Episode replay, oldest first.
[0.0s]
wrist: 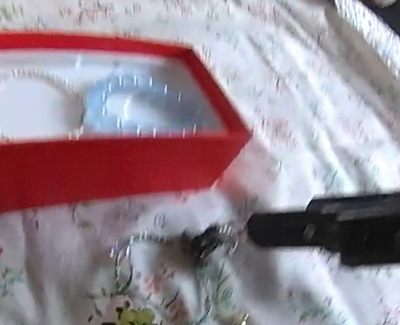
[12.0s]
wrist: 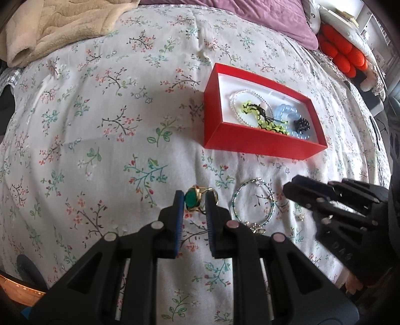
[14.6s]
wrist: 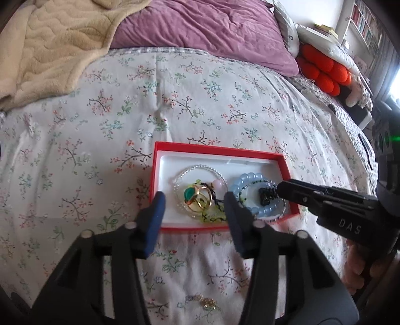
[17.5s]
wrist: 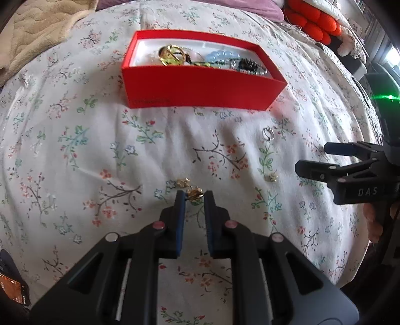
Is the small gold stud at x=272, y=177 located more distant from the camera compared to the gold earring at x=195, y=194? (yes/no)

Yes.

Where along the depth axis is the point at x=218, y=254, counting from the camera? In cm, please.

Somewhere near 6.2 centimeters.

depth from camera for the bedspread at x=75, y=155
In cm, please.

12.2 centimeters or so.

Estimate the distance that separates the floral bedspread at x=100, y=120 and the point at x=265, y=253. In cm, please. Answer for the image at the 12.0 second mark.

The distance is about 21.4 centimeters.

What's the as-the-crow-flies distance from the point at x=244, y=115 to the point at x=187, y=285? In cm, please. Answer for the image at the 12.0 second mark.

They're about 19.9 centimeters apart.

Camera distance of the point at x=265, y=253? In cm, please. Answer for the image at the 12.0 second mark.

Close to 6.4 centimeters.

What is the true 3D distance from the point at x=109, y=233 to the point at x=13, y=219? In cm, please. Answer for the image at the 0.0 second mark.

5.4 centimeters

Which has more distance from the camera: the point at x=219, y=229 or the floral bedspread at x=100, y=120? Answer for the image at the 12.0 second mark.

That's the floral bedspread at x=100, y=120.

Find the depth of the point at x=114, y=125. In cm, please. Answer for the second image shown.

Estimated at 16.7 centimeters.

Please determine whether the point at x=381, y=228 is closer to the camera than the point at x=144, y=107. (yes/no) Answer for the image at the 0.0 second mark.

Yes.

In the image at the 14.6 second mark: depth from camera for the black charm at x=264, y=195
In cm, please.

I'd say 17.0 centimeters.

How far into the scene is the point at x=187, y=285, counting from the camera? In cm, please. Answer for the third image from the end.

The depth is 11.8 centimeters.

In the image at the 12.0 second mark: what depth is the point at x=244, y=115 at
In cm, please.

Somewhere near 16.8 centimeters.

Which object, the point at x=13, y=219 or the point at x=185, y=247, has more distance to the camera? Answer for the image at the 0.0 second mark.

The point at x=185, y=247 is deeper.

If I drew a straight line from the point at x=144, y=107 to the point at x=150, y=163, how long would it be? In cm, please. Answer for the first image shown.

Close to 4.7 centimeters.

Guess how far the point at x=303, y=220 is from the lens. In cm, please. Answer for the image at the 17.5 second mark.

13.0 centimeters.

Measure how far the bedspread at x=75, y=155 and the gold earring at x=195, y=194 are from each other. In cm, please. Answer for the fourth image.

~12.5 centimeters

